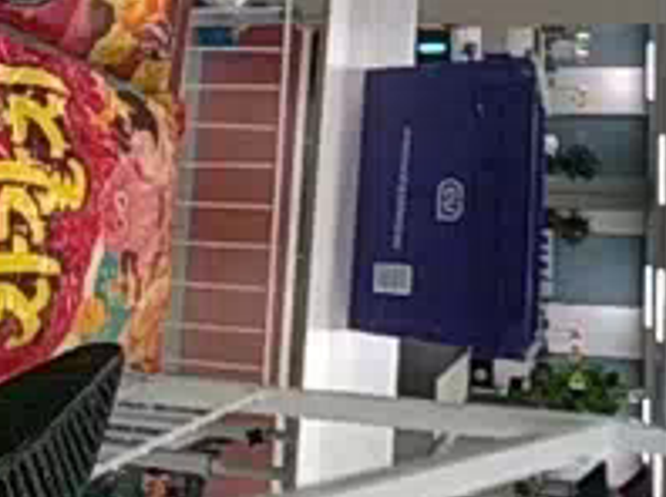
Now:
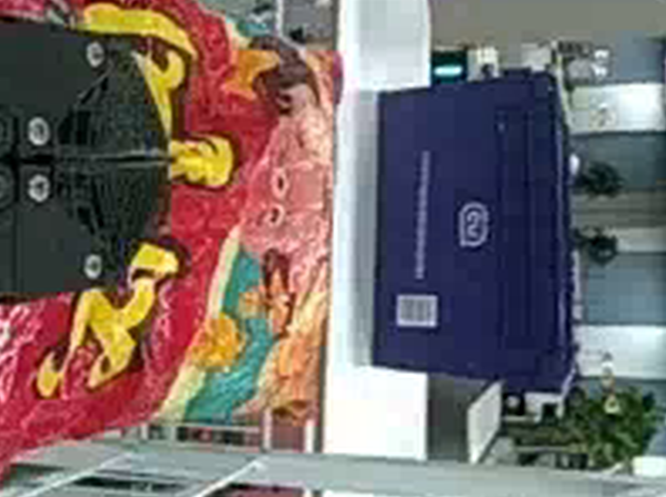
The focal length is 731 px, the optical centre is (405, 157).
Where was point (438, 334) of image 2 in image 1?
[411, 301]
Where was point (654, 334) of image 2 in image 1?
[622, 314]
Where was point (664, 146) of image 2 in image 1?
[641, 130]
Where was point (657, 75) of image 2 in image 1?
[638, 59]
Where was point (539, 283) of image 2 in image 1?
[509, 258]
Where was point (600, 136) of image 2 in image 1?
[579, 117]
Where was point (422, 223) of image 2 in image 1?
[401, 197]
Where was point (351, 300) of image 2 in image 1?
[333, 264]
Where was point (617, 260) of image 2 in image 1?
[588, 241]
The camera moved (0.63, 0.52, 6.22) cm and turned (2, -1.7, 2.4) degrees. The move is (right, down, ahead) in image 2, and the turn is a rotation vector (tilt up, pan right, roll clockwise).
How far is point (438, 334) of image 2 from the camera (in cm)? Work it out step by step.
In image 1: (411, 301)
Lens distortion: small
Corrected for the turn = (411, 301) rotated by (-2, 1.7, -2.4) degrees = (439, 327)
Parallax in y = 327 − 334 = -7 px, too small to triangulate
Depth ≈ 117.0 cm
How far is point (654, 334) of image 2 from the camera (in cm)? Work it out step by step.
In image 1: (622, 314)
Lens distortion: small
Corrected for the turn = (622, 314) rotated by (-2, 1.7, -2.4) degrees = (655, 333)
Parallax in x = 655 − 654 = 1 px, too small to triangulate
Depth ≈ 731.9 cm
